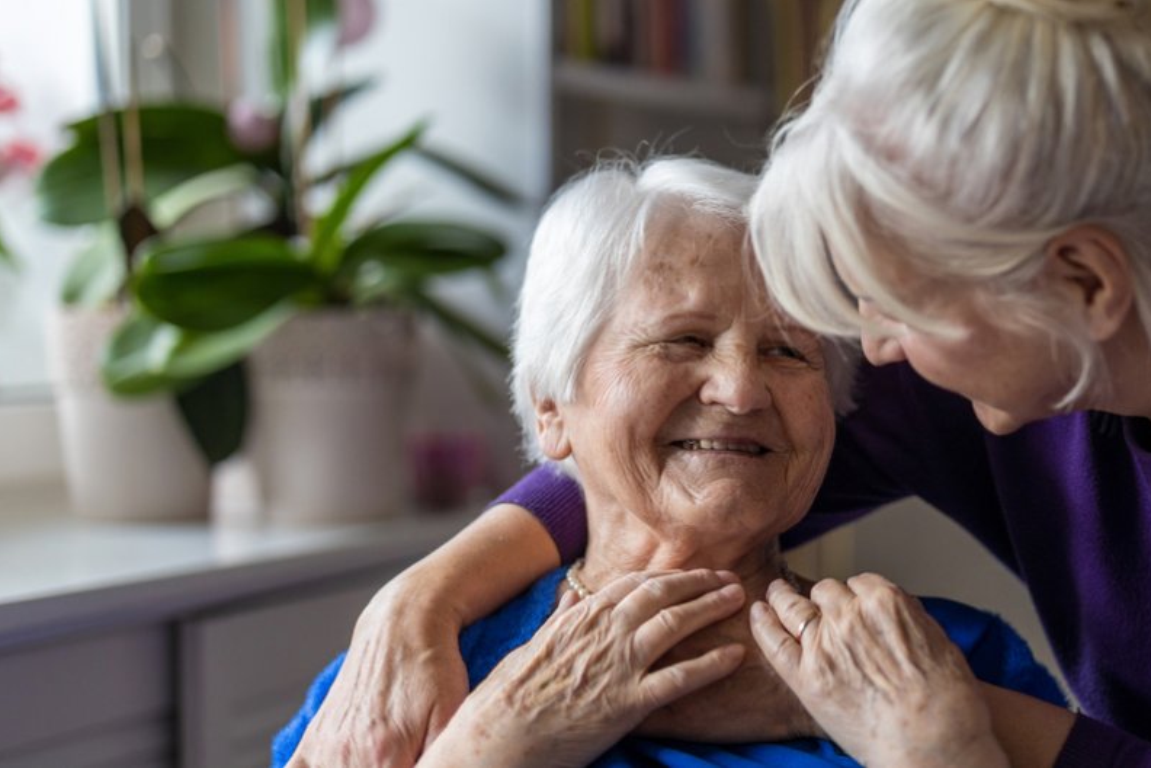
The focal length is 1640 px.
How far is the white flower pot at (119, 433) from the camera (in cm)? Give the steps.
Opposite edges: (114, 305), (143, 521)
Actual span ≈ 26.6 cm
Apparent span = √((143 − 114)² + (521 − 305)²) = 218 px
Distance from the camera = focal length × actual span / apparent span = 1640 × 26.6 / 218 = 200.1 cm
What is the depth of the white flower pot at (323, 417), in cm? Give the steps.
Opposite edges: (330, 309), (330, 524)
Actual span ≈ 26.2 cm
Apparent span = 524 − 309 = 215 px
Distance from the camera = focal length × actual span / apparent span = 1640 × 26.2 / 215 = 199.9 cm
